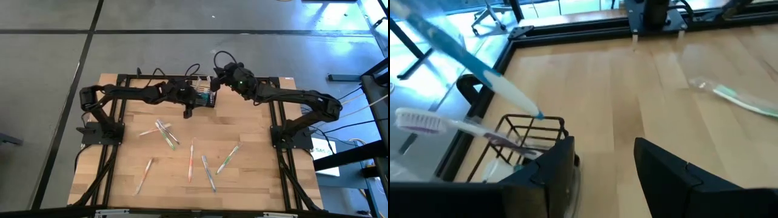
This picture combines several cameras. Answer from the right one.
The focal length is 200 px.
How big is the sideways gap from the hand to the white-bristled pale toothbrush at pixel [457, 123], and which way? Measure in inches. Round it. Left 5 in.
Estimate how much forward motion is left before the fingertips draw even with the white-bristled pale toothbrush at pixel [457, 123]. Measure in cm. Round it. Approx. 6 cm.
